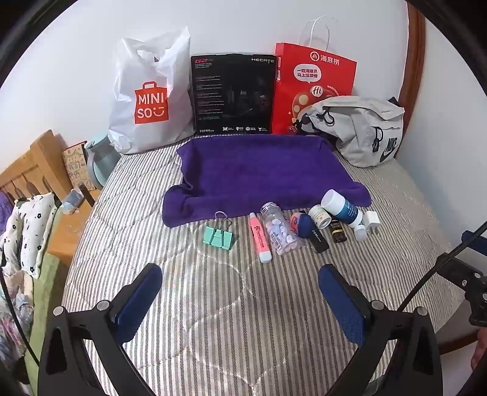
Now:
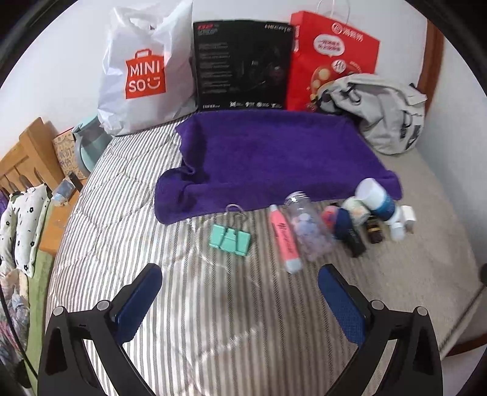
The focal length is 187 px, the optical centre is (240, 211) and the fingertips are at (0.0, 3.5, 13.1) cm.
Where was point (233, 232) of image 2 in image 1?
[220, 232]
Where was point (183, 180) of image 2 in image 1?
[184, 194]
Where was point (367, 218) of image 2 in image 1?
[329, 222]
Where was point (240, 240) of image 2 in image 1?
[225, 238]
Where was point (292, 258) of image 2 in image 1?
[264, 252]
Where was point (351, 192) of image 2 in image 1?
[319, 201]
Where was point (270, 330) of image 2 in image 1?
[246, 304]
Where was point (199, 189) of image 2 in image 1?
[196, 200]
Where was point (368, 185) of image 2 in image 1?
[330, 195]
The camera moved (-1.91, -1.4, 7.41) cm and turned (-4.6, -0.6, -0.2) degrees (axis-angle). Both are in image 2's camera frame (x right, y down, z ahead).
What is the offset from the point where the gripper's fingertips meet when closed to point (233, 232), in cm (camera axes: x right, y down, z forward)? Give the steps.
Match in image 1: (220, 232)
Lens distortion: small
Without the rotation = (220, 232) rotated by (4.6, 0.6, 0.2) degrees = (222, 217)
Disparity in y = 217 − 232 = -15 px
Pixels from centre = 217 − 211 = 6 px
Depth = (focal length × move down − pixels from centre × move ahead) ÷ disparity = (187 × (-1.4) − 6 × 7.41) ÷ (-15) = (-261.8 − 44.46) ÷ (-15) = -306.26 ÷ (-15) = 20.4 cm
Right of the camera = (x − centre x) × depth ÷ focal length = (233 − 240) × 20.4 ÷ 187 = -0.8 cm
Down from the camera = (y − centre y) × depth ÷ focal length = (232 − 211) × 20.4 ÷ 187 = 2.3 cm
From the fingertips = (right, down, depth) − fingertips = (-0.8, 2.3, 20.4) − (0.0, 3.5, 13.1) = (-0.8, -1.2, 7.3) cm
Would the fingertips close on that exact spot? no
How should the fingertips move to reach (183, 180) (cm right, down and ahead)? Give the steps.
Match in image 1: (184, 194)
Lens distortion: small
Without the rotation = (184, 194) rotated by (4.6, 0.6, 0.2) degrees = (186, 179)
Disparity in x = 186 − 183 = 3 px, too small to triangulate
Depth by eye ≈ 21.8 cm
Right of the camera ≈ -6.9 cm
Down from the camera ≈ -3.7 cm
From the fingertips = (right, down, depth) − fingertips = (-6.9, -3.7, 21.8) − (0.0, 3.5, 13.1) = (-6.9, -7.2, 8.7) cm
Would the fingertips close on that exact spot? no
